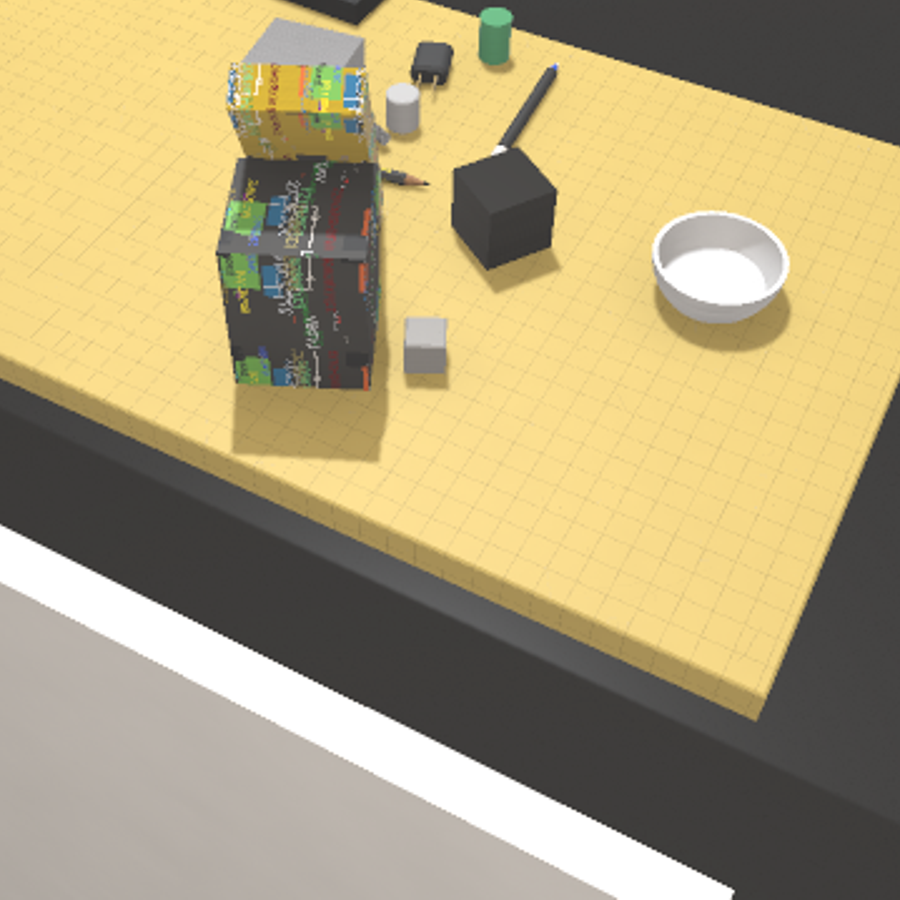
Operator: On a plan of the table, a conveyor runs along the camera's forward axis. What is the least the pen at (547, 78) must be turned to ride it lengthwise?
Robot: 21°
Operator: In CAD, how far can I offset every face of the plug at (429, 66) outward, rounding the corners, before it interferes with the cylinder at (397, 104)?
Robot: 0.021 metres
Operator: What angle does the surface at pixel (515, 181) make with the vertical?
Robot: 90°
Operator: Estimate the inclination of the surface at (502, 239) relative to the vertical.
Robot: 0°
